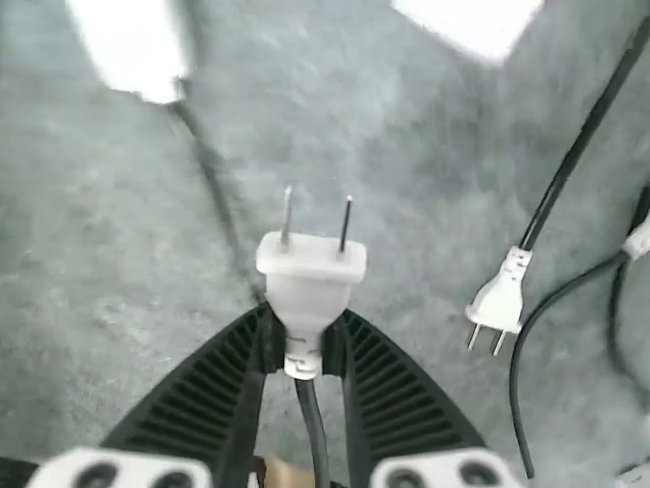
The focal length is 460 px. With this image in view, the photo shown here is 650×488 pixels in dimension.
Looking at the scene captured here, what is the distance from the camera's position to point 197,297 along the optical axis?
22.7 centimetres

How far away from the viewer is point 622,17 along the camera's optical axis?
18.2 cm

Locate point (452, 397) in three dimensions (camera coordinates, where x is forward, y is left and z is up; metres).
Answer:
(0.247, -0.070, -0.084)

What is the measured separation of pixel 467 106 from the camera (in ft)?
0.637

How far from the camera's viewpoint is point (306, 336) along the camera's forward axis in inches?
4.91

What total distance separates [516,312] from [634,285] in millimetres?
56

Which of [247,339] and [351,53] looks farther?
[351,53]

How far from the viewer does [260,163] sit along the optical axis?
203 mm

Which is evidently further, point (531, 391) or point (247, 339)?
point (531, 391)

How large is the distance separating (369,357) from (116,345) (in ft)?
0.572

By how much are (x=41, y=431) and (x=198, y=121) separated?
199 mm

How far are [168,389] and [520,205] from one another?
0.173 meters

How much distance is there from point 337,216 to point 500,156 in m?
0.075

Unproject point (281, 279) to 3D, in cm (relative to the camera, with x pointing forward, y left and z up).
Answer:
(11.4, 0.9, -1.0)

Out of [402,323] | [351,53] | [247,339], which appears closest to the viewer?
[247,339]

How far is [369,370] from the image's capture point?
10.4 cm

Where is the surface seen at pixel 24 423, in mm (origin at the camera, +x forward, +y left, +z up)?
(256, 164, -102)

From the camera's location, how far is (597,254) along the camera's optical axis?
0.216m

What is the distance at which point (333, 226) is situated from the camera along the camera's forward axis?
21.3 centimetres

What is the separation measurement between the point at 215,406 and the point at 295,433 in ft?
0.595

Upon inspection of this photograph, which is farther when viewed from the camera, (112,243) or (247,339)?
(112,243)

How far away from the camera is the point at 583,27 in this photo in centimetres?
18.4

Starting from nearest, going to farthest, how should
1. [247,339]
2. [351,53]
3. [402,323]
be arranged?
[247,339] → [351,53] → [402,323]
